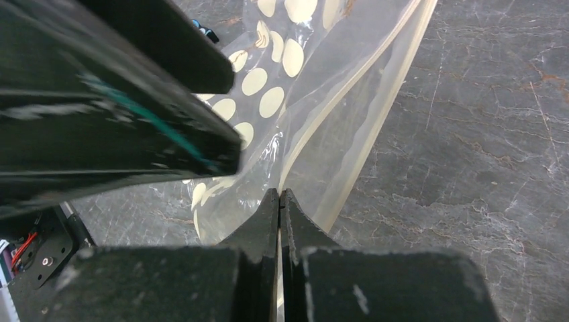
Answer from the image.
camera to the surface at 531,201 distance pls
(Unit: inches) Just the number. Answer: 8.6
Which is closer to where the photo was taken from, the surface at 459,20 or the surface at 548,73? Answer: surface at 548,73
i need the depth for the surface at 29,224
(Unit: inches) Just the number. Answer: 14.7
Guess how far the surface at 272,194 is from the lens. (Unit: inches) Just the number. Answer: 5.2
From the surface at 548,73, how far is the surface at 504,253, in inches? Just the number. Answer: 6.3
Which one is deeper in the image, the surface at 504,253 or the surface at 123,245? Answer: surface at 123,245
